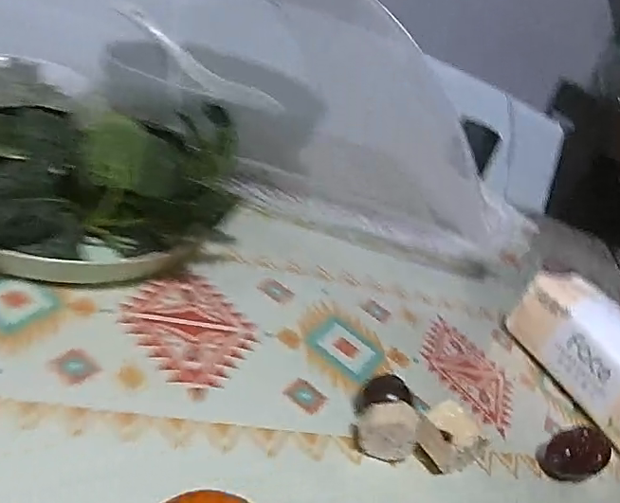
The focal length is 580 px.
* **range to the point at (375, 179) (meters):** 0.462
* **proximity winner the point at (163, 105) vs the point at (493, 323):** point at (163, 105)
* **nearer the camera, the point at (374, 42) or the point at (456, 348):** point at (456, 348)
